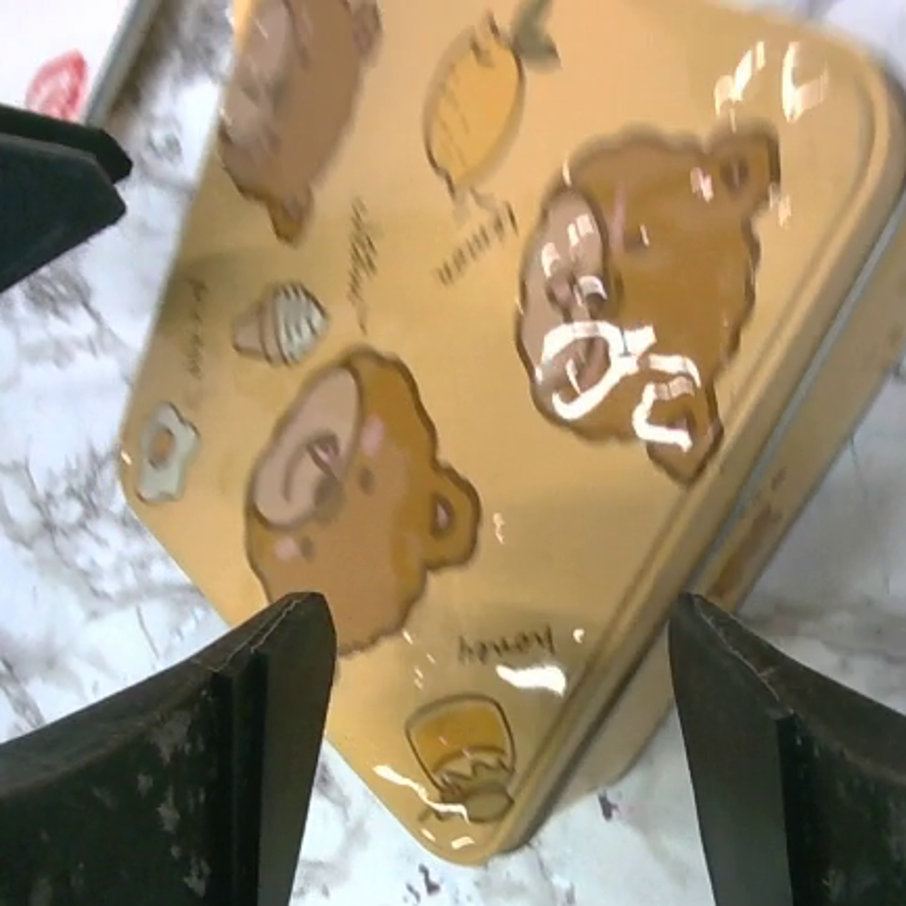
Q1. To centre the strawberry-print tray near (x=55, y=57) in the photo, should the camera be panned left or right?
A1. left

Q2. For the longest reach from an image edge to the strawberry-print tray near (x=55, y=57), should the arm enter from the left or right edge?
A2. right

